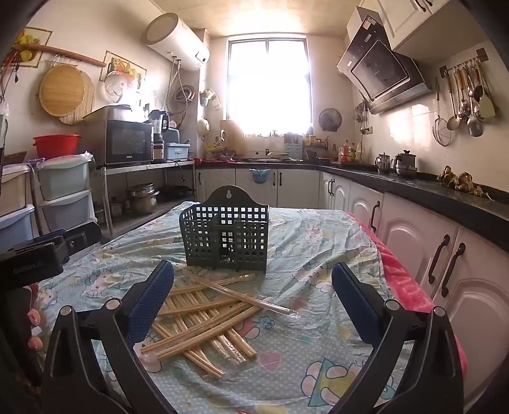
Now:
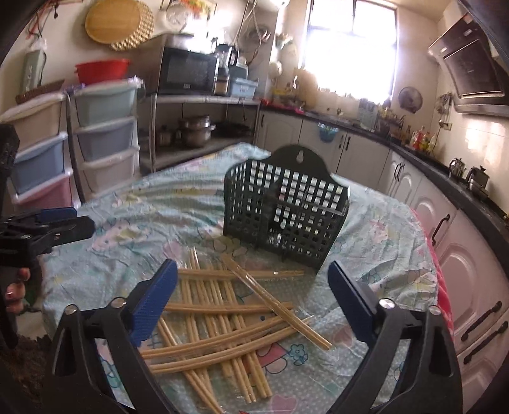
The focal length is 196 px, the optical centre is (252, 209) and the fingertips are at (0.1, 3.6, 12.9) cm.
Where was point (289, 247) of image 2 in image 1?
[238, 260]
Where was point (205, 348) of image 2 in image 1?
[194, 332]
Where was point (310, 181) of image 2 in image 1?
[241, 209]
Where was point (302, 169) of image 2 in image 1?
[233, 203]
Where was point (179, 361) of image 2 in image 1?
[177, 344]
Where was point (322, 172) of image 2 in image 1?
[248, 201]
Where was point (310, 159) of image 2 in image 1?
[236, 193]
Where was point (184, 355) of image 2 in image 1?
[179, 340]
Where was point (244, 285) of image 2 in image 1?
[212, 290]
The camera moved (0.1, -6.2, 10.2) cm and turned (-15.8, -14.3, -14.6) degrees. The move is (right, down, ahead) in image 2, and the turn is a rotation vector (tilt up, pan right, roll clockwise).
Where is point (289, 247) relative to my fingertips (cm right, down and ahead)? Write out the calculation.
In image 1: (238, 260)
Lens distortion: small
Corrected for the turn = (238, 260) rotated by (15.8, 14.3, 14.6) degrees = (281, 206)
Disparity in y = 206 - 247 = -41 px
Pixels from centre = 206 - 209 = -3 px
Depth = (focal length * move down - pixels from centre * move ahead) / disparity = (196 * (-6.2) - (-3) * 10.2) / (-41) = (-1215.2 - (-30.6)) / (-41) = -1184.6 / (-41) = 28.9 cm
Right of the camera = (x - centre x) * depth / focal length = (289 - 252) * 28.9 / 196 = 5.5 cm
Down from the camera = (y - centre y) * depth / focal length = (247 - 209) * 28.9 / 196 = 5.6 cm
Offset = (right, down, depth) - fingertips = (5.5, 5.6, 28.9) - (0.1, 3.6, 12.9) = (5.4, 2.0, 16.0) cm
Between the fingers? no
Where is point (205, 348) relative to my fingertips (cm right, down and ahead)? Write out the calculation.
In image 1: (194, 332)
Lens distortion: too large to triangulate
Depth ≈ 15.7 cm
Right of the camera ≈ -4.8 cm
Down from the camera ≈ 14.1 cm
Offset = (right, down, depth) - fingertips = (-4.8, 14.1, 15.7) - (0.1, 3.6, 12.9) = (-4.9, 10.5, 2.8) cm
Between the fingers? no
